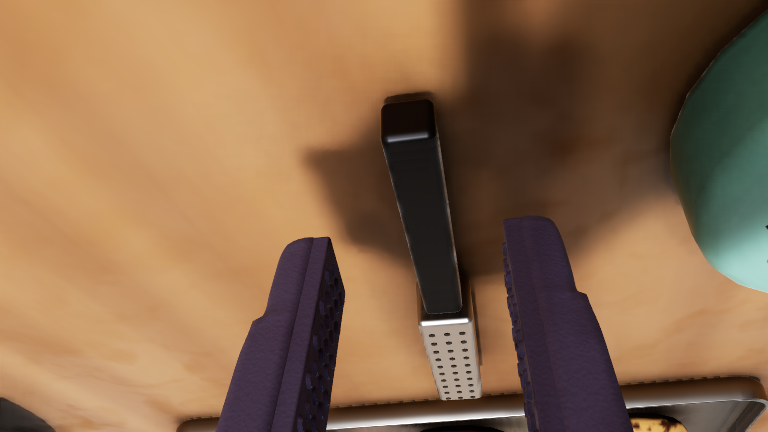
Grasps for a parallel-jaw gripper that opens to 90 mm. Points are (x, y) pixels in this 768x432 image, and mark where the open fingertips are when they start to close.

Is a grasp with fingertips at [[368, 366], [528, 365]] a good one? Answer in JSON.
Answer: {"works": false, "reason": "off_balance"}

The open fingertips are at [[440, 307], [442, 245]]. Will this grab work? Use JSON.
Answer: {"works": false, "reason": "too_narrow"}

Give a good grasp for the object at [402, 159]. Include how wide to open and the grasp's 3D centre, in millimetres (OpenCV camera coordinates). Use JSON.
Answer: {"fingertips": [[379, 282], [503, 271]], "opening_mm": 40, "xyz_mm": [18, 20, 198]}

